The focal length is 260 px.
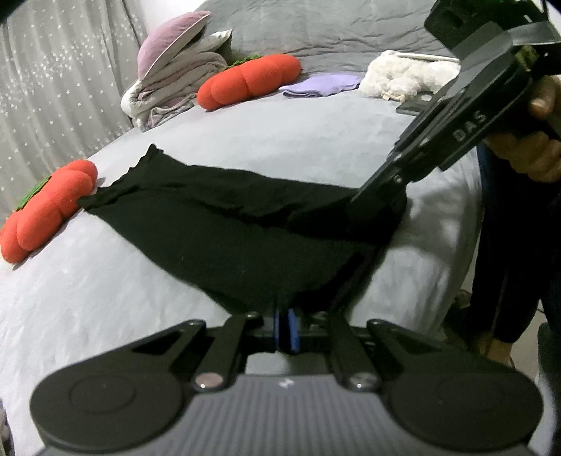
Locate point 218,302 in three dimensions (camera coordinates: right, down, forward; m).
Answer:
(-0.051, 0.046, 0.190)

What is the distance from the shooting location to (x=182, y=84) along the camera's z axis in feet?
3.295

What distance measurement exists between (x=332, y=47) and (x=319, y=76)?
209 mm

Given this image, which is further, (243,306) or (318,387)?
(243,306)

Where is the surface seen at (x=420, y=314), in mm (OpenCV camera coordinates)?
(95, 51, 163)

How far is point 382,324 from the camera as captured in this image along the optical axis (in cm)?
9.6

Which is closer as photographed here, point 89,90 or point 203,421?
point 203,421

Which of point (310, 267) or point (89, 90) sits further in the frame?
point (89, 90)

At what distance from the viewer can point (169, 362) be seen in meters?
0.066

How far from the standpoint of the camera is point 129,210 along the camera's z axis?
1.169ft

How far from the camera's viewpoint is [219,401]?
53 millimetres

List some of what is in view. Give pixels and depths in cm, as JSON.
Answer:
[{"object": "long black garment", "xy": [217, 218], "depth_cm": 27.6}, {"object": "bed", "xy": [281, 147], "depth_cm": 39.5}]

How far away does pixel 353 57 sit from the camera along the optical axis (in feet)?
2.342

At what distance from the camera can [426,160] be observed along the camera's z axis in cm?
12.5

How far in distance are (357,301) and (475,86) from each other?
0.154m

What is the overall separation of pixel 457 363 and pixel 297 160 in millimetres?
325

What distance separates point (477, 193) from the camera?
235 millimetres

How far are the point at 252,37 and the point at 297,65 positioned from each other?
18.94 inches
